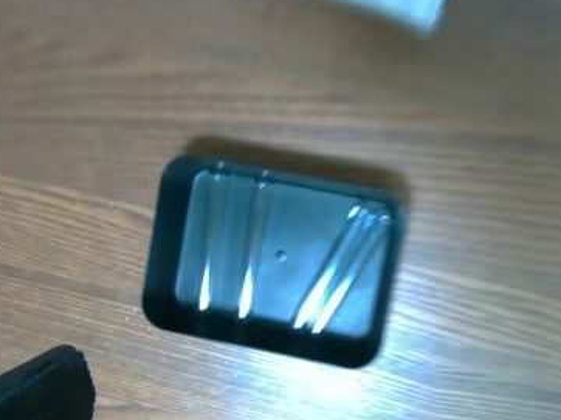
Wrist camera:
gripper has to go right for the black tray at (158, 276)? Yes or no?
No.
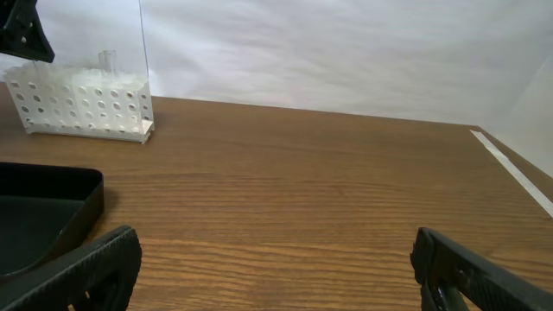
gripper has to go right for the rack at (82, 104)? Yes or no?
No.
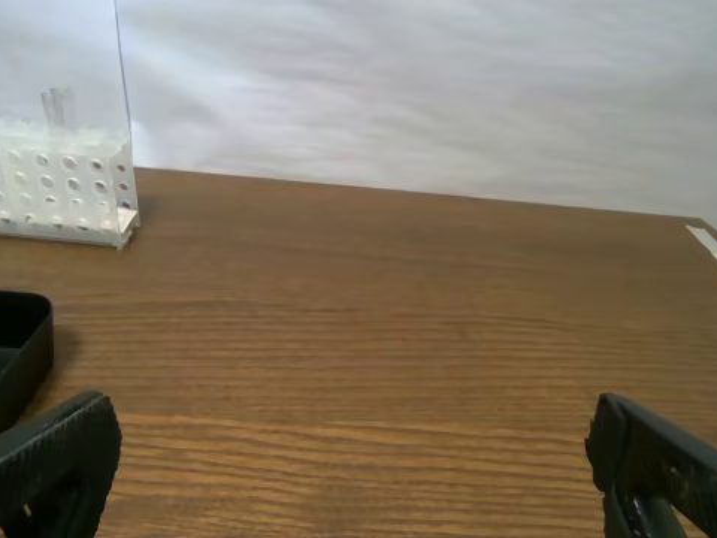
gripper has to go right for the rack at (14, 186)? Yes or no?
No.
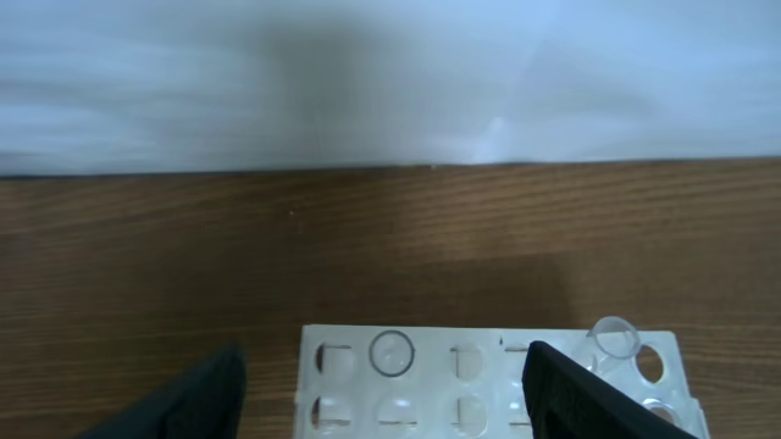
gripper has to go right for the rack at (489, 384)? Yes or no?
Yes.
